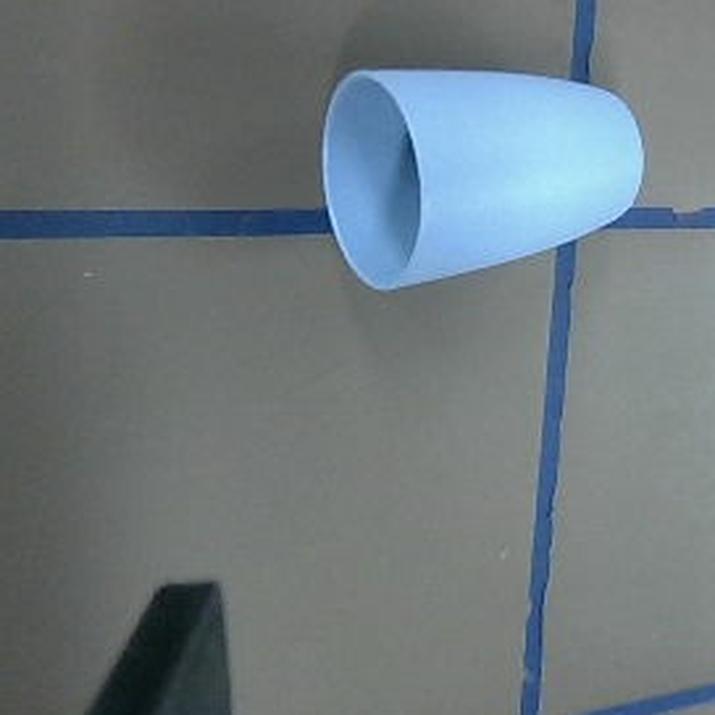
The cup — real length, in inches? Best guess, 4.7 inches.
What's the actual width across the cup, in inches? The cup: about 2.8 inches.
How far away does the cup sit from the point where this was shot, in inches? It's 16.4 inches away.
